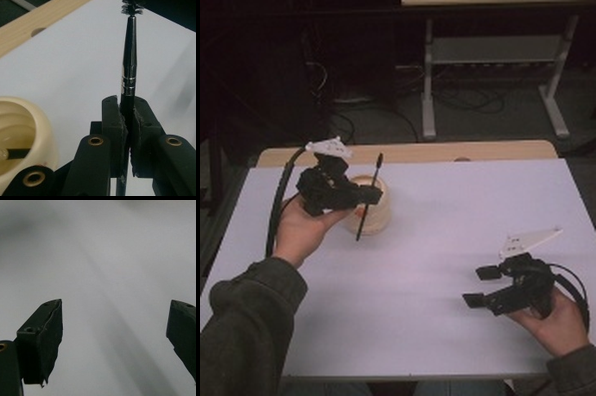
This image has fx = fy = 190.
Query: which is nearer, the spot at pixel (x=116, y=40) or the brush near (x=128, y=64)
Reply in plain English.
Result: The brush near (x=128, y=64), it seems.
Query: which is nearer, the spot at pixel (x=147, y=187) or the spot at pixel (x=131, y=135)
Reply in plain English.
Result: The spot at pixel (x=131, y=135), it seems.
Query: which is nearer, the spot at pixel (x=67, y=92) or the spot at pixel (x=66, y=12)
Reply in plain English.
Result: The spot at pixel (x=67, y=92), it seems.
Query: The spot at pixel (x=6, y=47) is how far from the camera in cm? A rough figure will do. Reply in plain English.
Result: Close to 40 centimeters.
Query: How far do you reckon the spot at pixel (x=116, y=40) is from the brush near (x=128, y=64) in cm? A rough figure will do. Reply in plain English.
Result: My estimate is 35 centimeters.
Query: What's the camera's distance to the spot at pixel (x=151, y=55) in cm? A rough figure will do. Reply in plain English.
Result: Depth: 40 centimeters.
